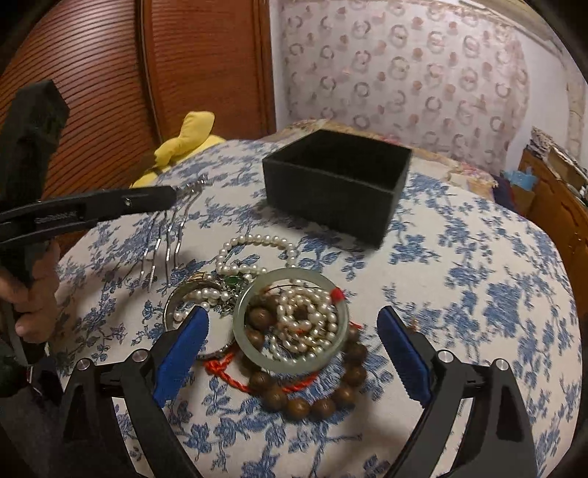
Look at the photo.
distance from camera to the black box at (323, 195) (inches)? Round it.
8 in.

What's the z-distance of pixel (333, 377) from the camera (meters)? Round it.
Its depth is about 0.12 m.

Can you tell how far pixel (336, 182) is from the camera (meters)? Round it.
Maybe 0.18 m.

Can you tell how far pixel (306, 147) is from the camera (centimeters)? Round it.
Roughly 26 cm from the viewpoint.

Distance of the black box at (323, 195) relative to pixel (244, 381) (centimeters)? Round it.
Around 16 cm.

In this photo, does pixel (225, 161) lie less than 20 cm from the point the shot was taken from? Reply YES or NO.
NO

